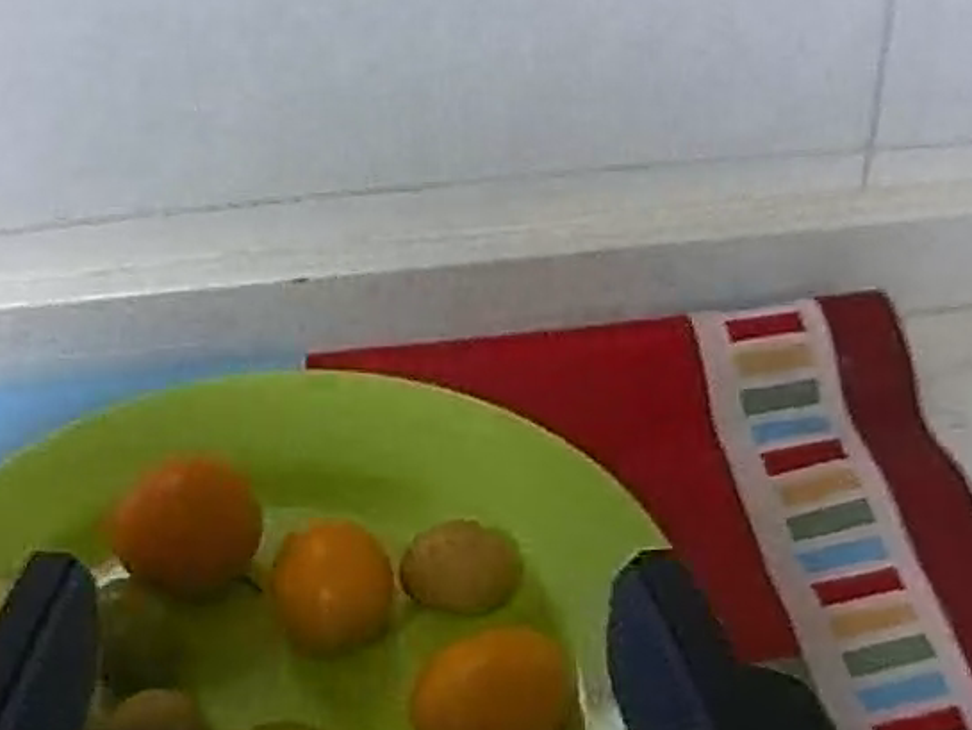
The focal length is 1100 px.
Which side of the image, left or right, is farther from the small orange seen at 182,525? right
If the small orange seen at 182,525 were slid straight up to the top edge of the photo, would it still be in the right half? no
